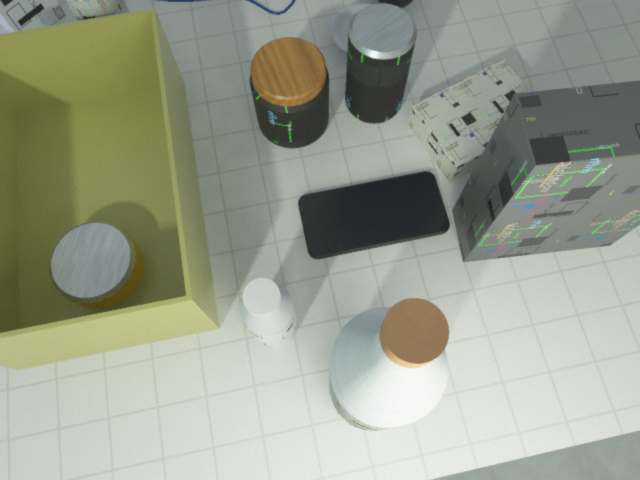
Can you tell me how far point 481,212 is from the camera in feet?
1.630

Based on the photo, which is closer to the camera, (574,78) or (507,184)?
(507,184)

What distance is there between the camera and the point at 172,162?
19.06 inches

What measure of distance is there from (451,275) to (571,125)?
222mm

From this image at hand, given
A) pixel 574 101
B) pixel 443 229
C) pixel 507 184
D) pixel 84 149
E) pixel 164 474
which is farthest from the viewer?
pixel 84 149

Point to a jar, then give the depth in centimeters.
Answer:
(290,92), 53.5 centimeters

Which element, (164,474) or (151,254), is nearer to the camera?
(164,474)

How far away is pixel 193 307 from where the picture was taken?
46.2cm

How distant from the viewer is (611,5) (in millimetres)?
687

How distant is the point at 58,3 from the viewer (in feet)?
2.204

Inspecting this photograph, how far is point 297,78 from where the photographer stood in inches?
21.29

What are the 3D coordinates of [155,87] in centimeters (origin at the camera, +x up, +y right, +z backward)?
(17.8, -19.2, -64.7)

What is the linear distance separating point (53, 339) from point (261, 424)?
200 millimetres

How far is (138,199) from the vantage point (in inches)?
23.65

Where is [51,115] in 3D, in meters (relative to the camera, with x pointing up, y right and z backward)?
(0.144, -0.310, -0.639)

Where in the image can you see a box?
(464,117)

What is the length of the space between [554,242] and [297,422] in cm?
30.5

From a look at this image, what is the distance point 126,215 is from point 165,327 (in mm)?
154

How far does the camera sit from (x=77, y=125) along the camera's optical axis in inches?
24.96
